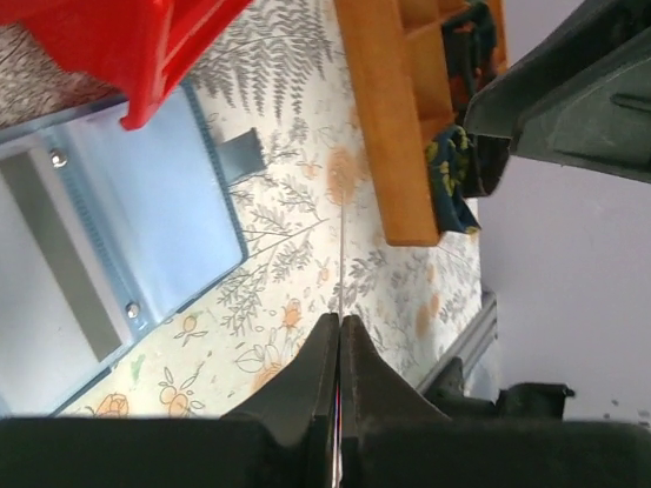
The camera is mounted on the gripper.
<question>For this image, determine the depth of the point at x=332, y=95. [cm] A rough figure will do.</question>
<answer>The camera sees the point at x=332, y=95 at a depth of 38 centimetres.</answer>
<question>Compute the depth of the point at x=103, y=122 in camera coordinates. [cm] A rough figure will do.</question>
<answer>The point at x=103, y=122 appears at a camera distance of 21 centimetres.</answer>
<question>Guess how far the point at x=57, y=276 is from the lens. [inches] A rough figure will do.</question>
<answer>The depth of the point at x=57, y=276 is 8 inches.</answer>
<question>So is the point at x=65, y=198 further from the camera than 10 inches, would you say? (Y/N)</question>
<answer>N</answer>
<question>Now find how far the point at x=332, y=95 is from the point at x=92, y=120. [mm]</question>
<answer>The distance from the point at x=92, y=120 to the point at x=332, y=95 is 209 millimetres.</answer>
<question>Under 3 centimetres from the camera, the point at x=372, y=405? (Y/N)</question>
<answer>N</answer>
